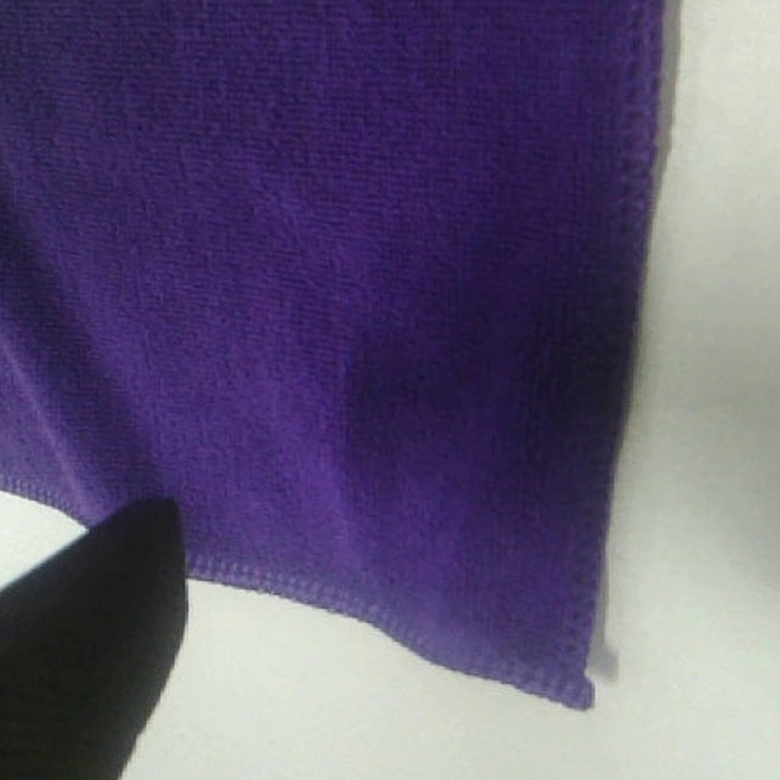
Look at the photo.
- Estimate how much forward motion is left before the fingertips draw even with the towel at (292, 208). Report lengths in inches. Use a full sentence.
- In the gripper's forward direction, the gap from the tips to the towel at (292, 208) measures 1.7 inches.
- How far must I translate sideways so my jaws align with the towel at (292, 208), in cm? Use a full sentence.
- Centering the tool tip on the towel at (292, 208) calls for a sideways translation of 3.2 centimetres to the left.
